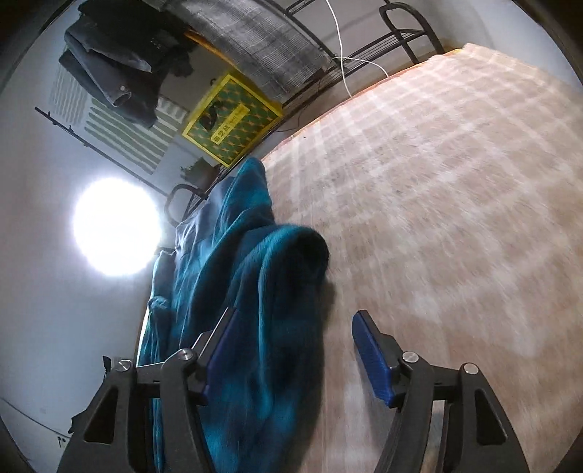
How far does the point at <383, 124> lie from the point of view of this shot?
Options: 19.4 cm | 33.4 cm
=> 19.4 cm
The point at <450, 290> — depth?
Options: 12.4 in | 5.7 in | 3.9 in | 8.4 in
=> 3.9 in
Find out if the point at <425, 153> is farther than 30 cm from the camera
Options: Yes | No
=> No
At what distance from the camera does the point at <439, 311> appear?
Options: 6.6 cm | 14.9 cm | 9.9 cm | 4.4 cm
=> 9.9 cm
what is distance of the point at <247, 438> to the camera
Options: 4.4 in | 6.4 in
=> 4.4 in
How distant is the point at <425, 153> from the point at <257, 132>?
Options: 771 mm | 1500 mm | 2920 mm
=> 771 mm
